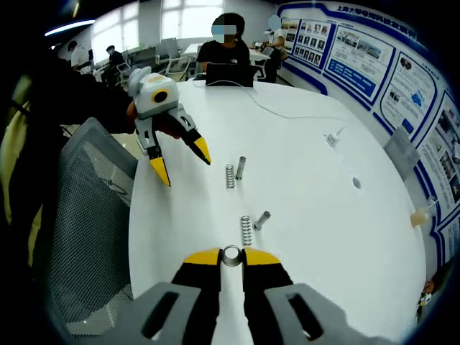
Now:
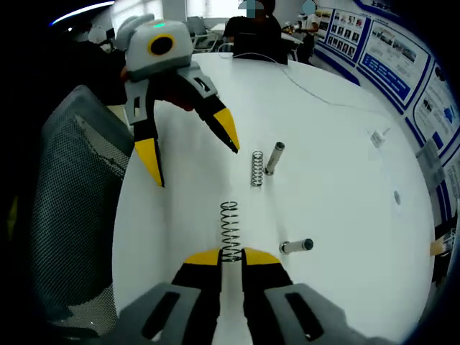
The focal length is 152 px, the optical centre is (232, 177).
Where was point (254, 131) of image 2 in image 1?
[225, 149]
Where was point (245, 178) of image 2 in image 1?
[221, 183]
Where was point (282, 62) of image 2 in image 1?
[247, 86]
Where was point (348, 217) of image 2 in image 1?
[306, 203]
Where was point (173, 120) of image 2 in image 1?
[164, 144]
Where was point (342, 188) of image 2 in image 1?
[298, 183]
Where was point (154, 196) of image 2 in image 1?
[158, 202]
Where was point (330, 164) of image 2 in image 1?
[287, 167]
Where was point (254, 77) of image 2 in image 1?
[224, 103]
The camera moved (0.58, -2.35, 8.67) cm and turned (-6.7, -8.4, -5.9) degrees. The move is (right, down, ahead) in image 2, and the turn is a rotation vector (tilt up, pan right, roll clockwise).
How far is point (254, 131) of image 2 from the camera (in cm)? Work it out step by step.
Same point in image 1: (225, 149)
Lens distortion: small
Without the rotation = (225, 149) rotated by (6.7, 8.4, 5.9) degrees = (251, 130)
Disparity in x = 251 - 254 = -3 px, too small to triangulate
Depth by eye ≈ 25.5 cm
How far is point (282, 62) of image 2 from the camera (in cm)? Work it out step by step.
Same point in image 1: (247, 86)
Lens distortion: too large to triangulate
Depth by eye ≈ 46.7 cm
